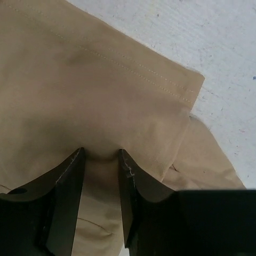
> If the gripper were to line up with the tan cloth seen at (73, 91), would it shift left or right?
left
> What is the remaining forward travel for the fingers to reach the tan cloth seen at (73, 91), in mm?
41
